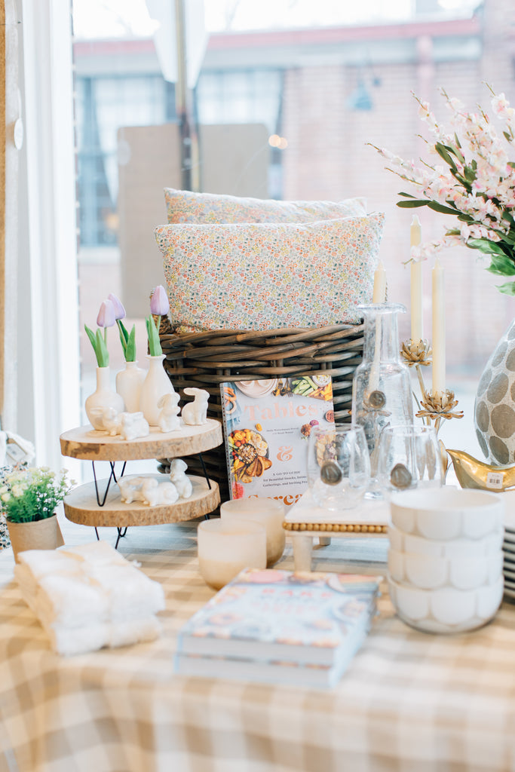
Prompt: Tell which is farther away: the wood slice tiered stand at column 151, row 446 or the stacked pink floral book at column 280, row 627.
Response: the wood slice tiered stand

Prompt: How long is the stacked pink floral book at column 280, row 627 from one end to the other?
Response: 0.26 m

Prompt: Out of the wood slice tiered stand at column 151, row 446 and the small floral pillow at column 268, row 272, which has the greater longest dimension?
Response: the small floral pillow

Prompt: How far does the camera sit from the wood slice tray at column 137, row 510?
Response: 1.67 m

